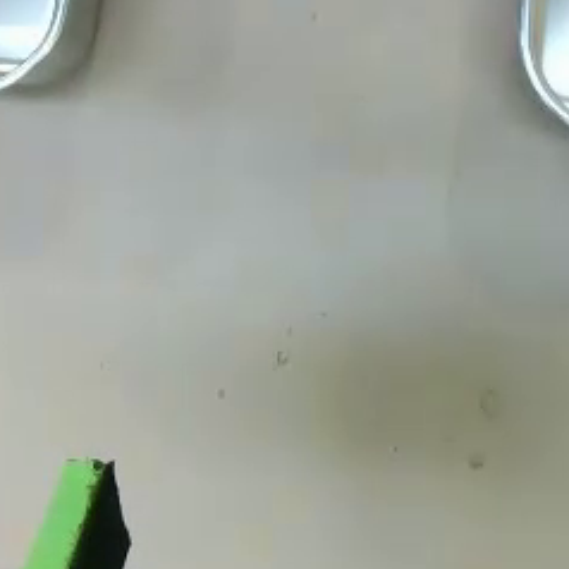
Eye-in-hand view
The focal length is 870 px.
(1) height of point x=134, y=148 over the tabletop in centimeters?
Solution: Approximately 0.0 cm
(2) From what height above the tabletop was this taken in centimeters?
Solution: Approximately 30.4 cm
